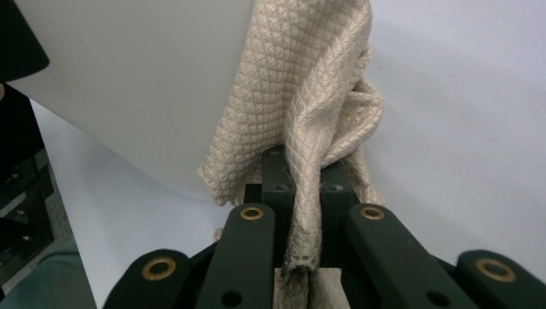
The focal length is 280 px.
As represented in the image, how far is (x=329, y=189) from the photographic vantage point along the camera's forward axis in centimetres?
8.0

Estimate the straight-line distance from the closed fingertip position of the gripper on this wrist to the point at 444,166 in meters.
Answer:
0.062

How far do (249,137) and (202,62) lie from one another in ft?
0.120

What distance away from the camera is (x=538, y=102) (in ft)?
0.371

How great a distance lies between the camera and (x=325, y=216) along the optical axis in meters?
0.079

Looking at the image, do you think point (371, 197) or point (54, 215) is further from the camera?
point (54, 215)

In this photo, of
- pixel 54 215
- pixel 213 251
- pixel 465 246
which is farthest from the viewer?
pixel 54 215

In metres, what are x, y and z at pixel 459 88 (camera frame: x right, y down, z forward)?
(0.085, -0.030, 0.127)

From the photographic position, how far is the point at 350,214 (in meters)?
0.072

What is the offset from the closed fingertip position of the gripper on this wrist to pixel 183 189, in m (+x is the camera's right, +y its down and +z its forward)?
(-0.055, 0.012, 0.033)

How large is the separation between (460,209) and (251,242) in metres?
0.087

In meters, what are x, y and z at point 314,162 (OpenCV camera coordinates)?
(0.013, 0.003, 0.084)

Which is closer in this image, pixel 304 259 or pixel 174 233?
pixel 304 259

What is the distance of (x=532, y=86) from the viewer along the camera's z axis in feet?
0.383

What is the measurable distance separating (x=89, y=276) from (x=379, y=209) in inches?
5.80

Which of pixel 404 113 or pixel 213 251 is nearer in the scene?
pixel 213 251

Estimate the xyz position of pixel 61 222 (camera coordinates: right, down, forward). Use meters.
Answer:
(-0.840, 0.270, 1.104)

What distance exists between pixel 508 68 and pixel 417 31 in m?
0.046

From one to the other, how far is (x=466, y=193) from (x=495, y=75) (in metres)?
0.059

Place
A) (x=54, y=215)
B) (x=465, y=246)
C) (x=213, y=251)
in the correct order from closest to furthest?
(x=213, y=251) → (x=465, y=246) → (x=54, y=215)

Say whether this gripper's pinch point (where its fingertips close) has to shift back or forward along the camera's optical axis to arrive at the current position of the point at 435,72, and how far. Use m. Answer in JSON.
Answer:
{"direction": "forward", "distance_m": 0.022}

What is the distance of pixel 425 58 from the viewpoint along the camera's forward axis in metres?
0.140

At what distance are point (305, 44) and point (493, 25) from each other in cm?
11.6

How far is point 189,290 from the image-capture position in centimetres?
5.7

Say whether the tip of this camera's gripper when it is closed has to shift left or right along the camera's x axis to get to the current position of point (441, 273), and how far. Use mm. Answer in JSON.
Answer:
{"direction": "right", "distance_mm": 23}

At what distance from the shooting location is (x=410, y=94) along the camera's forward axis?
133mm

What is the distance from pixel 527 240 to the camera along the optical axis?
0.094m
